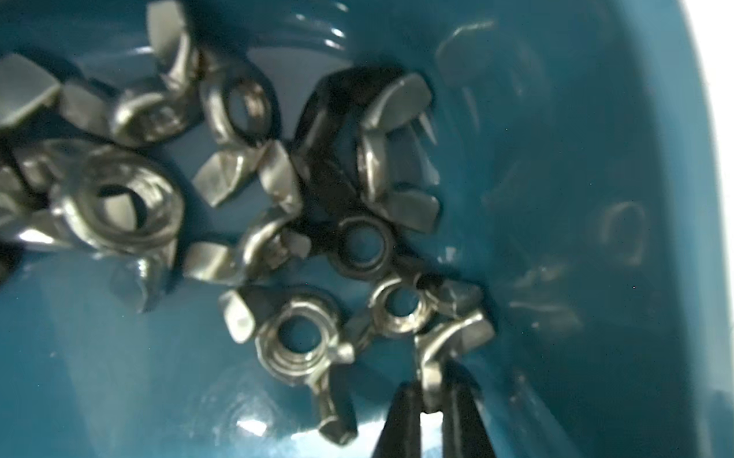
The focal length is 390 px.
<question>Tell me: the surface at (324,141) or the surface at (183,391), which is nearer the camera? Answer in a sentence.</question>
<answer>Of the two, the surface at (324,141) and the surface at (183,391), the one nearest the camera is the surface at (324,141).</answer>
<question>Tell me the distance between the camera and the surface at (365,419). A rough figure will do. Answer in a sentence.</question>
<answer>In this image, the depth of the surface at (365,419) is roughly 11 centimeters.</answer>
<question>Is the surface at (429,331) less than 20 centimeters from the camera? (Y/N)</question>
<answer>Y.</answer>
<question>Camera-to-surface at (419,127) range? A rough figure will do. Answer in a sentence.</question>
<answer>From the lens, the surface at (419,127) is about 9 centimeters away.</answer>
<question>What's the distance from my viewpoint to the surface at (397,382)? A rough figure will do. Answer in a sentence.</question>
<answer>From the viewpoint of this photo, the surface at (397,382) is 10 centimeters away.</answer>
<question>How far from the camera would you say the surface at (367,335) is? A rough figure will do. Answer in a sentence.</question>
<answer>From the viewpoint of this photo, the surface at (367,335) is 10 centimeters away.</answer>
